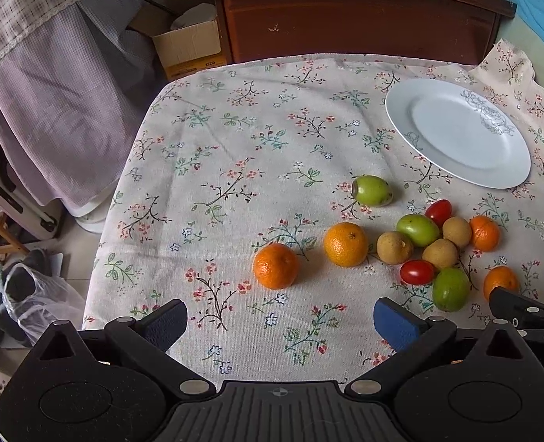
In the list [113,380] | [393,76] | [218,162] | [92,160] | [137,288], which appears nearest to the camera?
[113,380]

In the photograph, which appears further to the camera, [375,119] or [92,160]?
[92,160]

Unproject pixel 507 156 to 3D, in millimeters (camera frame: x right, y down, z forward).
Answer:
(288, -83, 268)

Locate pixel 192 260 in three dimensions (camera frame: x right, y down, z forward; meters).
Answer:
(-0.066, 0.032, 0.235)

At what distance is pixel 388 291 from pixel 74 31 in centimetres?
56.9

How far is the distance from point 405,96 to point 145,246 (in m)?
0.349

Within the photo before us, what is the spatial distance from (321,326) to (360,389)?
14.3cm

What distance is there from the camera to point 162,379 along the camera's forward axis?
6.3cm

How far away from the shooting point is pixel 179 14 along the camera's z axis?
60.9cm

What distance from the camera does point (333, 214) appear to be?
251mm

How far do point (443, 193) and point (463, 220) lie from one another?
0.177ft

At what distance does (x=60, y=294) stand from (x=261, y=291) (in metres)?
0.465

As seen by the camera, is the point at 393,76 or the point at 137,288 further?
the point at 393,76

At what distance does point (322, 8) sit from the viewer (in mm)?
319

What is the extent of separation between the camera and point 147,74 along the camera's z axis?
0.485m

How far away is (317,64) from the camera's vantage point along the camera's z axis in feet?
1.246

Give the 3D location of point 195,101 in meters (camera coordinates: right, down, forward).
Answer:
(-0.105, -0.165, 0.370)

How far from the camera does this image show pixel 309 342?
190mm

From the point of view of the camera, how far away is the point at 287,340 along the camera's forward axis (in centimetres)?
19.3

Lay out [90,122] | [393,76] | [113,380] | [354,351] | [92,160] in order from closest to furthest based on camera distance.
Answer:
1. [113,380]
2. [354,351]
3. [393,76]
4. [90,122]
5. [92,160]

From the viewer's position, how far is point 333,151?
0.290 meters

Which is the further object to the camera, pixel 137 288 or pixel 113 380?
pixel 137 288

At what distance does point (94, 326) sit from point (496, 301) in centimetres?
29.5
